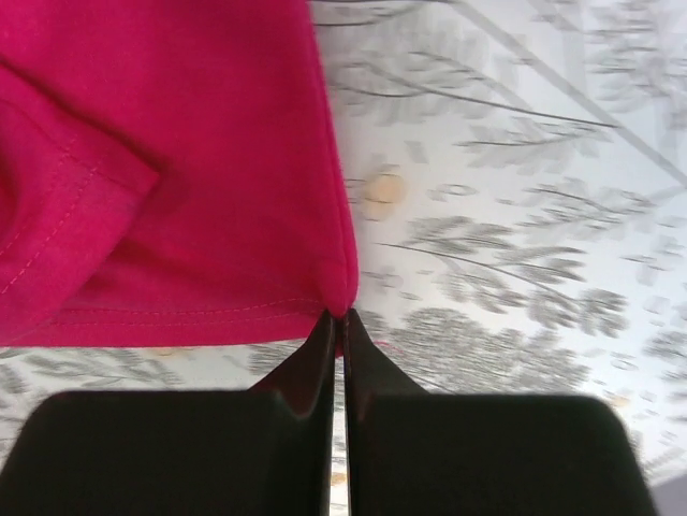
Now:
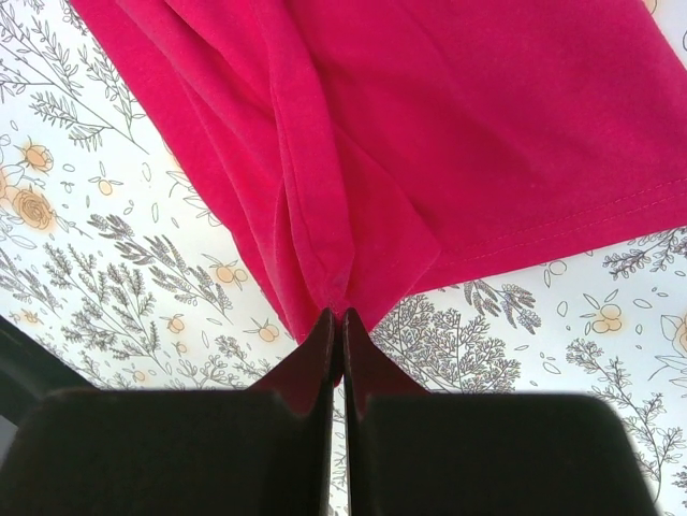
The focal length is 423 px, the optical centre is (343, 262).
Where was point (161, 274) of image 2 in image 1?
[50, 363]
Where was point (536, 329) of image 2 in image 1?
[615, 331]
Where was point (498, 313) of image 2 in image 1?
[571, 323]
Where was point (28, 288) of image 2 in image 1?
out of view
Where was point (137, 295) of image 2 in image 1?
[19, 393]
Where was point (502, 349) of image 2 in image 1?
[568, 358]
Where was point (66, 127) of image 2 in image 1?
out of view
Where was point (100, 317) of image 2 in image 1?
out of view
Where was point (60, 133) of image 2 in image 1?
out of view
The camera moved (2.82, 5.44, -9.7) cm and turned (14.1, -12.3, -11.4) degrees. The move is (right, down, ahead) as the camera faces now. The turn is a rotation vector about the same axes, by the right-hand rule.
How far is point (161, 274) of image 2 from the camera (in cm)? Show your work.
Match in image 1: (50, 363)
Lens distortion: small
With the camera's turn undone = (50, 363) rotated by (-14.1, 12.3, 11.4) degrees = (131, 411)
Shift in y = 411 - 274 = 137 px
Pixels from centre = 411 - 262 = 149 px
Depth = (focal length * move down - pixels from centre * move ahead) / shift = (423 * 5.44 - 149 * (-9.7)) / 137 = (2301.12 - (-1445.3)) / 137 = 3746.42 / 137 = 27.3 cm
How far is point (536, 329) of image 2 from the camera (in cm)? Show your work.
Match in image 1: (615, 331)
Lens distortion: small
With the camera's turn undone = (615, 331) rotated by (-14.1, 12.3, 11.4) degrees = (768, 553)
Shift in x = 768 - 536 = 232 px
Pixels from centre = 768 - 343 = 425 px
Depth = (focal length * move right - pixels from centre * move ahead) / shift = (423 * 2.82 - 425 * (-9.7)) / 232 = (1192.86 - (-4122.5)) / 232 = 5315.36 / 232 = 22.9 cm
